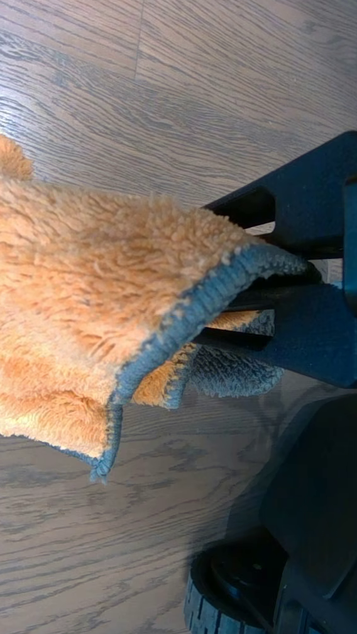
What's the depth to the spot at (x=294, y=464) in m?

around 0.520 meters

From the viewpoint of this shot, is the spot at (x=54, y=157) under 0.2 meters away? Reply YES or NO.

NO

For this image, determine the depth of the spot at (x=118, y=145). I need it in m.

around 0.423 meters

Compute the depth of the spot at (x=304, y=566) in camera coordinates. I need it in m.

around 0.387 meters

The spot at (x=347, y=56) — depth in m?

around 0.559 meters

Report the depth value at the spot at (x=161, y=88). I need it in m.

around 0.442 meters

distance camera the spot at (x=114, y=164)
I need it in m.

around 0.422 meters

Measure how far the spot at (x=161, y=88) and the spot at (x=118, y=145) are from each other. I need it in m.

around 0.086 meters

